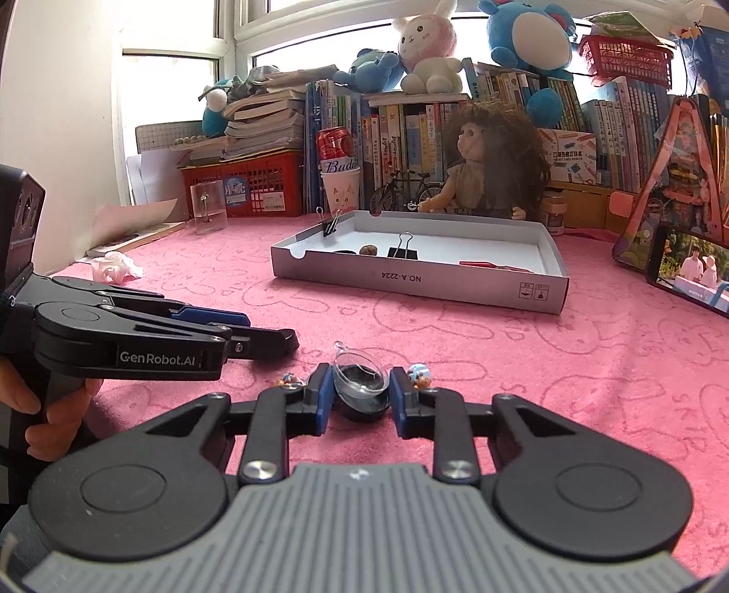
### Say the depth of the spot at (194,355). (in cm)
13.0

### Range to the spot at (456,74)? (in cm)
58.8

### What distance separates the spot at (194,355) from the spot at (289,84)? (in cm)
75.1

